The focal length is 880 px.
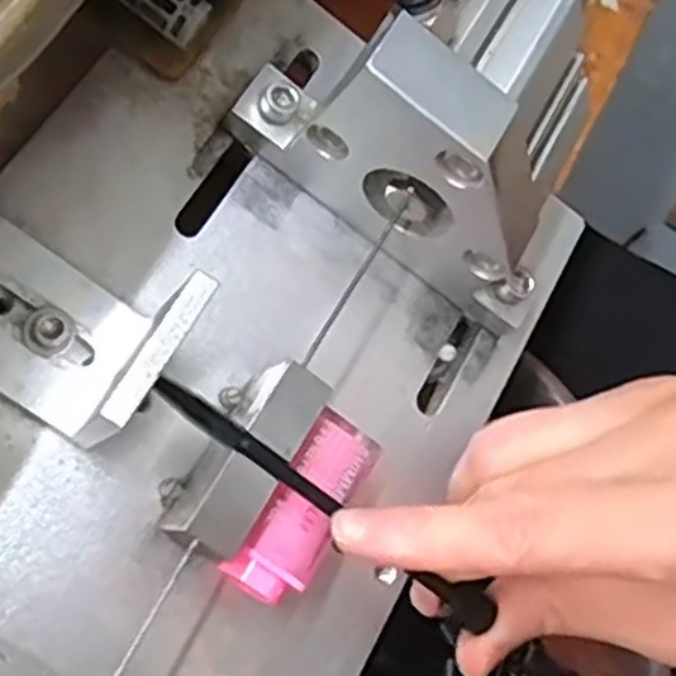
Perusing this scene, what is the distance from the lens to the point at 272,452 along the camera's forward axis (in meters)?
0.213

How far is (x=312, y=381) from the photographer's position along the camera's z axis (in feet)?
0.730

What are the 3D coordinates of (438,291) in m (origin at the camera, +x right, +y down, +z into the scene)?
(0.031, -0.015, 0.276)

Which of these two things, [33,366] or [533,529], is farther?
[33,366]

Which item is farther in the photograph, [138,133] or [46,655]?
[138,133]

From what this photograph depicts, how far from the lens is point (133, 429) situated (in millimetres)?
233

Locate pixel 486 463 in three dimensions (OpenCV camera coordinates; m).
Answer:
(0.036, 0.030, 0.217)

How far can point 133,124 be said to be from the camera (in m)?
0.246

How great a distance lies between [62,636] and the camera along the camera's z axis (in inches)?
8.52

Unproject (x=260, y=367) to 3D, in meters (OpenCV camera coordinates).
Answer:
(-0.022, 0.008, 0.249)

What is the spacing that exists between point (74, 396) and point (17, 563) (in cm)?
4.2

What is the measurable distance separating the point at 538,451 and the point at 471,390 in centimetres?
6.3

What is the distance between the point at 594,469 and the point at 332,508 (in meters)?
0.061

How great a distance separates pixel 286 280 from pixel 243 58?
0.070m

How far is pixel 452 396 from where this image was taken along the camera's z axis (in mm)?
269

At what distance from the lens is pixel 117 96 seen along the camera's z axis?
9.70 inches

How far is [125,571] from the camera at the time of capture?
0.740ft

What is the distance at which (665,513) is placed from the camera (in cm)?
18.5

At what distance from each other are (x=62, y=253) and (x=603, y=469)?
144 millimetres

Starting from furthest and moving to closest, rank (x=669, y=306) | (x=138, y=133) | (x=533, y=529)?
(x=669, y=306), (x=138, y=133), (x=533, y=529)

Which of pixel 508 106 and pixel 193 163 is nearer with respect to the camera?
pixel 508 106

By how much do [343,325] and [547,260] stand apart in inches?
3.16

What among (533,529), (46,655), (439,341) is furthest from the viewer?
(439,341)
